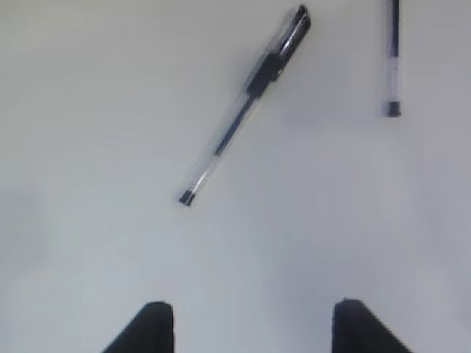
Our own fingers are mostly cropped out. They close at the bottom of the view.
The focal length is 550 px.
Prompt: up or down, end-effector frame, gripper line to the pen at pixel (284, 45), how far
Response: Up 3.5 cm.

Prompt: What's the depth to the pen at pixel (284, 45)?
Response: 35.3 cm.

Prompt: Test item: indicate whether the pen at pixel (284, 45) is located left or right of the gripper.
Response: Right.

